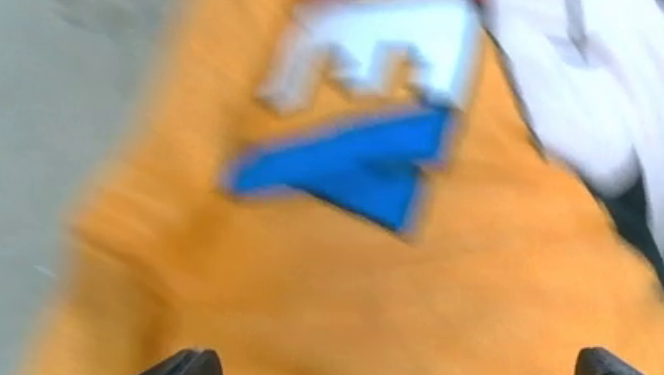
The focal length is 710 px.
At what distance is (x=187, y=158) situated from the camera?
0.824ft

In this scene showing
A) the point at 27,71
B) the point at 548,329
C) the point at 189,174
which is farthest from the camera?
the point at 27,71

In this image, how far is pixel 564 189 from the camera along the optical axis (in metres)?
0.234

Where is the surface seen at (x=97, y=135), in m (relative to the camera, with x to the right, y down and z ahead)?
(-0.117, -0.026, 0.382)

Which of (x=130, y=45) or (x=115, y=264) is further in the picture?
(x=130, y=45)

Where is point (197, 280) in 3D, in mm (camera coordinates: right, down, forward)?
(-44, 32, 243)

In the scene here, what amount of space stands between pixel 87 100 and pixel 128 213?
6.13 inches

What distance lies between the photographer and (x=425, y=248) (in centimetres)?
21.7

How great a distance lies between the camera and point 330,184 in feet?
0.763

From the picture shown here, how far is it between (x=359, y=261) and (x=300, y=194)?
0.102 ft

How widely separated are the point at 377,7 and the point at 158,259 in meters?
0.115

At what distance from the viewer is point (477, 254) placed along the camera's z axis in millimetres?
214

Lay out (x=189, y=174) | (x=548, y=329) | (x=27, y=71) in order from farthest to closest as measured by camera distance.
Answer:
(x=27, y=71) > (x=189, y=174) > (x=548, y=329)

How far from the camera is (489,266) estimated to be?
0.213 m

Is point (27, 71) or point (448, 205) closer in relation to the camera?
point (448, 205)

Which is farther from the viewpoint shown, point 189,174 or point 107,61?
point 107,61

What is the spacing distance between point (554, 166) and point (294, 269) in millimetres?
95

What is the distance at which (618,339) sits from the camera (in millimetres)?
218

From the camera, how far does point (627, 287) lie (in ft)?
0.753

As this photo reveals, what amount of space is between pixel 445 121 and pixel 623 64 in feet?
0.228

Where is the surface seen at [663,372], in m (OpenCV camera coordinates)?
(0.117, 0.065, 0.231)

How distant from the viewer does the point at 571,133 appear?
0.237 meters

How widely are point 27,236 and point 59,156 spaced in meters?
0.043
